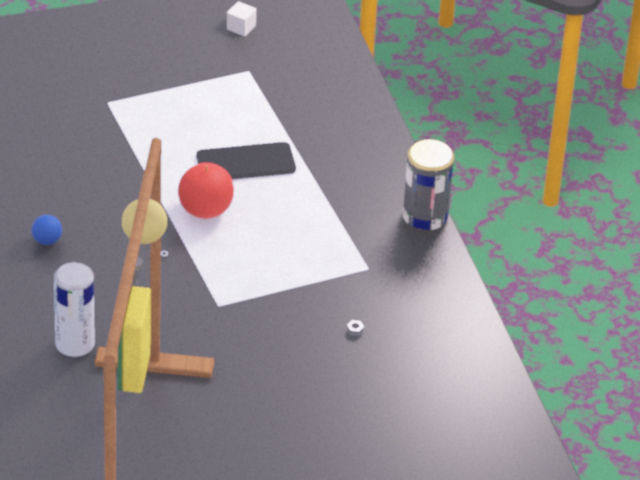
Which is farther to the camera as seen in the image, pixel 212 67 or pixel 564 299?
pixel 564 299

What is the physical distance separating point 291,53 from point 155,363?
722 mm

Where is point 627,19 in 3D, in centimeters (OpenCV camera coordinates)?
(59.5, -42.7, 561.0)

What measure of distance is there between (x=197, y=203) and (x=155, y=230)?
51.9cm

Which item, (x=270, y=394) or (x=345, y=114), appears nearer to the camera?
(x=270, y=394)

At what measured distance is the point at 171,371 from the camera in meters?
3.942

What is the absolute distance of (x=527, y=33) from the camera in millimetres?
5564

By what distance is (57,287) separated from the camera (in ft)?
12.744

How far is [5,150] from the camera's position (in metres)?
4.276

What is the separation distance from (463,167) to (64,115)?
3.696 feet

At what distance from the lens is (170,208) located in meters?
4.195

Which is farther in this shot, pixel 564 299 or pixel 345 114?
pixel 564 299

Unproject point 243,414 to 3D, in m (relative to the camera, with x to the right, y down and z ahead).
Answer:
(-0.103, 0.235, 3.897)

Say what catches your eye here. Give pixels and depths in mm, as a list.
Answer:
- sponge (134, 341): 3465 mm
- phone (251, 159): 4271 mm

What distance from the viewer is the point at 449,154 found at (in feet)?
13.534

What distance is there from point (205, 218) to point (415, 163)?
31.4 cm

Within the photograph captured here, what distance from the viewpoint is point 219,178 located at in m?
4.141

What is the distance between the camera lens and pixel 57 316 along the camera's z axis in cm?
392.3
